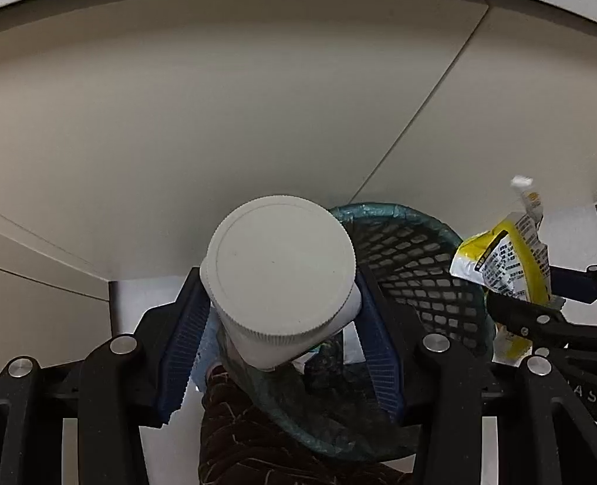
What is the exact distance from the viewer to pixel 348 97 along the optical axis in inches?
8.11

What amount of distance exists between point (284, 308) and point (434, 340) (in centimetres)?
3.6

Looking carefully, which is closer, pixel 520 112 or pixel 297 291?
pixel 297 291

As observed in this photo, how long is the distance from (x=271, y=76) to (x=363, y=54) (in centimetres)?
5.0

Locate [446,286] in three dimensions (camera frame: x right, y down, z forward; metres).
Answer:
(0.187, 0.060, 0.432)

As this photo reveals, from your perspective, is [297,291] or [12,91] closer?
[297,291]

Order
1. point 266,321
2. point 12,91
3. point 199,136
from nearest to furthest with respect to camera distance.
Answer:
point 266,321, point 12,91, point 199,136

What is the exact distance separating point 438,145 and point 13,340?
522 mm

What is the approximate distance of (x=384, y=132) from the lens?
0.849ft

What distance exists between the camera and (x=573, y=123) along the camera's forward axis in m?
0.28

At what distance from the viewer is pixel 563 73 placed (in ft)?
0.64

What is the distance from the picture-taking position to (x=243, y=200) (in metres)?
0.35

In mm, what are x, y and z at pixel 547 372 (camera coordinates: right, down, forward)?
(55, 31, 63)

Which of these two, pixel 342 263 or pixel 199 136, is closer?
pixel 342 263

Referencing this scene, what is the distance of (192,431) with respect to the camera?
0.74 metres

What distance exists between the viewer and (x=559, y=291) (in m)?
0.18

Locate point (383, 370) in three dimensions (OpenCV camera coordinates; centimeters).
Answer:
(2.0, 3.1, 8.3)

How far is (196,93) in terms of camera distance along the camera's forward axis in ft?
0.59

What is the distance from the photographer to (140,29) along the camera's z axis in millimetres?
123

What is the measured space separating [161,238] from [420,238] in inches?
12.57

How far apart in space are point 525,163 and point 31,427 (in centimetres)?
48.2

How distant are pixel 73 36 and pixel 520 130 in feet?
1.16

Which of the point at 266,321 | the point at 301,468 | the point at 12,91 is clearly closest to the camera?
the point at 266,321
